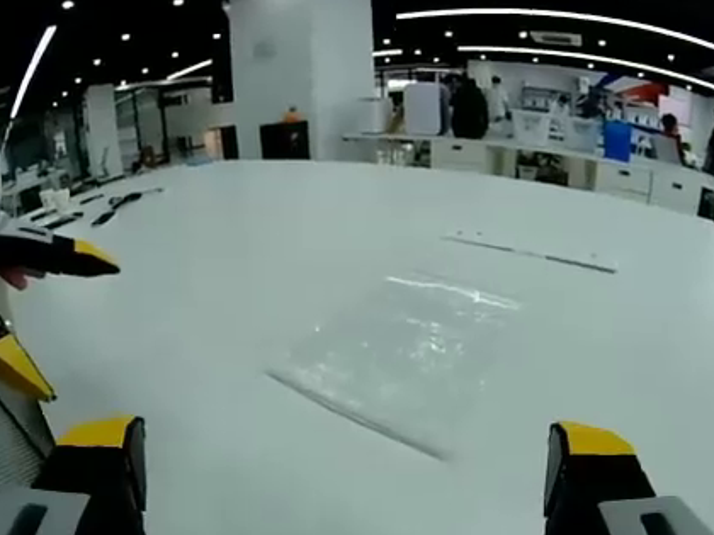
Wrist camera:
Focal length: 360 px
the depth at the point at (255, 281)?
1. 0.75 m 2. 0.45 m 3. 0.27 m

2

the depth at the bag @ (402, 350)?
1. 0.32 m 2. 0.84 m 3. 0.52 m

1

the depth at the point at (133, 442)?
1. 0.07 m 2. 0.04 m

1

the depth at the point at (130, 386)?
1. 0.26 m 2. 0.12 m 3. 0.02 m 4. 0.05 m

1

the depth at the point at (413, 449)?
1. 0.15 m 2. 0.10 m 3. 0.33 m 4. 0.22 m

4

